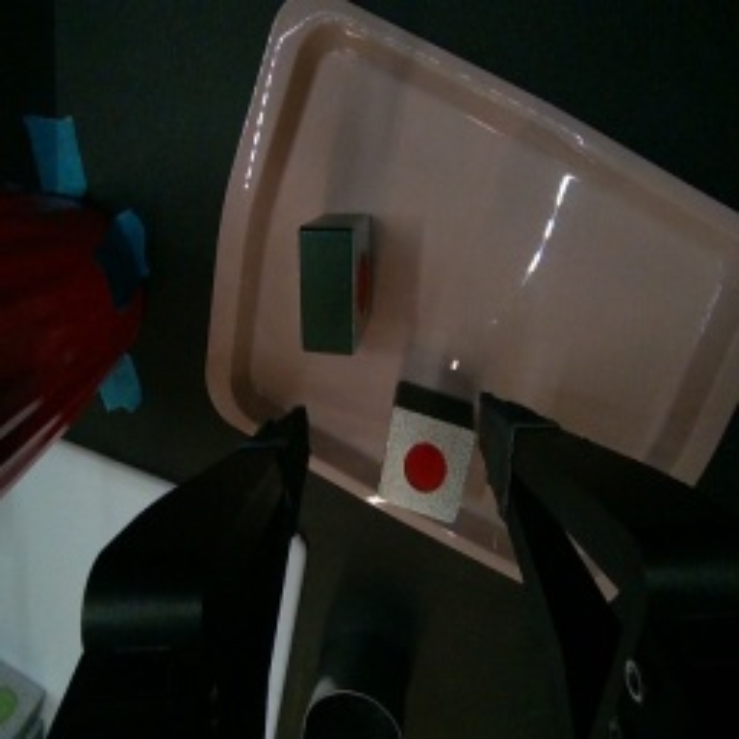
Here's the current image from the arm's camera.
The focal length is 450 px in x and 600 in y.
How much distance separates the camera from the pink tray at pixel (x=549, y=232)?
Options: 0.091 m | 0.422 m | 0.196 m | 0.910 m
0.196 m
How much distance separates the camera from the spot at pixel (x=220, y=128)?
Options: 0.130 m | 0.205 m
0.205 m
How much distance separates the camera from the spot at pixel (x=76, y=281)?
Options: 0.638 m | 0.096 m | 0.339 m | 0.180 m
0.180 m
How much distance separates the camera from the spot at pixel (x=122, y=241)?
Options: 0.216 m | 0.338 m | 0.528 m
0.216 m
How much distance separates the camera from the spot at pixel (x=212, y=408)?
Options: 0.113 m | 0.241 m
0.241 m
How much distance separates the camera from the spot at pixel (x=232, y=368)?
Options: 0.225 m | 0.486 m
0.225 m
